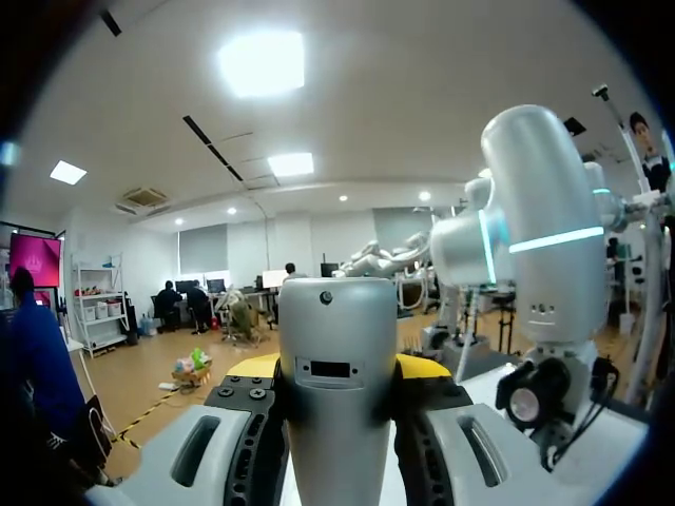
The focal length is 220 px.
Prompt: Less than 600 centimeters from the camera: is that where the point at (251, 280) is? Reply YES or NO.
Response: YES

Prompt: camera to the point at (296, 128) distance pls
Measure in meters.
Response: around 2.10 meters

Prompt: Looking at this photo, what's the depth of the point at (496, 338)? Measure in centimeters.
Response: around 220 centimeters

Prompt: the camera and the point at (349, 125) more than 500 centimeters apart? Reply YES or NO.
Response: NO

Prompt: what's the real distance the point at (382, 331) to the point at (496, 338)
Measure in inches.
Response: around 119 inches

